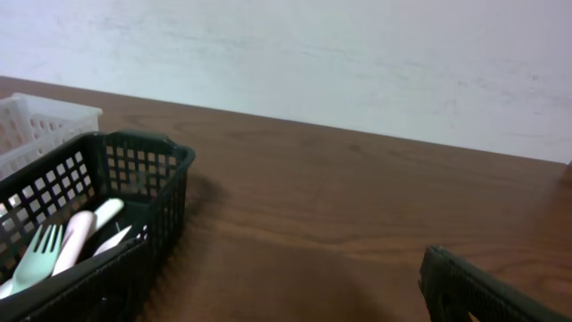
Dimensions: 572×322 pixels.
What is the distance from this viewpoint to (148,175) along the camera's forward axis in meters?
0.330

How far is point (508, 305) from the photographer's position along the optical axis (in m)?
0.061

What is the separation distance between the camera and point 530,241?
38.0 centimetres

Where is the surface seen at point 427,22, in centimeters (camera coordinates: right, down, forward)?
(24.7, -23.4, 49.2)

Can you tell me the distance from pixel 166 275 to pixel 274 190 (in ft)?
0.586

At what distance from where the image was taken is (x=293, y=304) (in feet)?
0.870

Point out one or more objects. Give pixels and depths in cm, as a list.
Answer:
- white wall (358, 62): 53.4 cm
- green fork (37, 255): 24.9 cm
- black basket (134, 179): 33.3 cm

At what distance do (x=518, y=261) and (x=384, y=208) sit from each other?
0.534 ft

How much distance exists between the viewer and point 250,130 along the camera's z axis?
56.2 cm

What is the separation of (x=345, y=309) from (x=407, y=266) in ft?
0.317

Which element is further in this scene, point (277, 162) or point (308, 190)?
point (277, 162)

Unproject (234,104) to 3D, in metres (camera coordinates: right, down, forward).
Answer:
(-0.101, -0.115, 0.602)

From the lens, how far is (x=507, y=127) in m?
0.577

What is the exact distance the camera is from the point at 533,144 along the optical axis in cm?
59.1

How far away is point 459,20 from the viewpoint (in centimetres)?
48.6

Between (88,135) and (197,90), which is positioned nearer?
(88,135)

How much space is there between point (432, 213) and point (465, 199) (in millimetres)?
81

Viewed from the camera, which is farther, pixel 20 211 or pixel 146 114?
pixel 146 114
